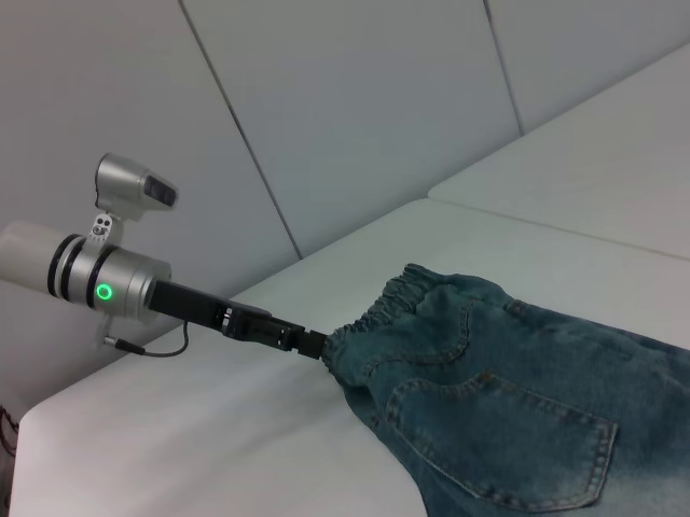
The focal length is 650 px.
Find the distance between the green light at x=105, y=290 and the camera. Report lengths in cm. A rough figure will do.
46 centimeters
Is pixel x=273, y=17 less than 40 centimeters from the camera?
no
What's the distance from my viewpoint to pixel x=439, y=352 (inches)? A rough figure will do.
20 inches
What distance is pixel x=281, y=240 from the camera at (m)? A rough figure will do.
0.86 meters
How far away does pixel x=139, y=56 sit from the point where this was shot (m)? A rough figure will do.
0.72 meters
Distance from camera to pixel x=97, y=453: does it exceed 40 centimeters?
yes
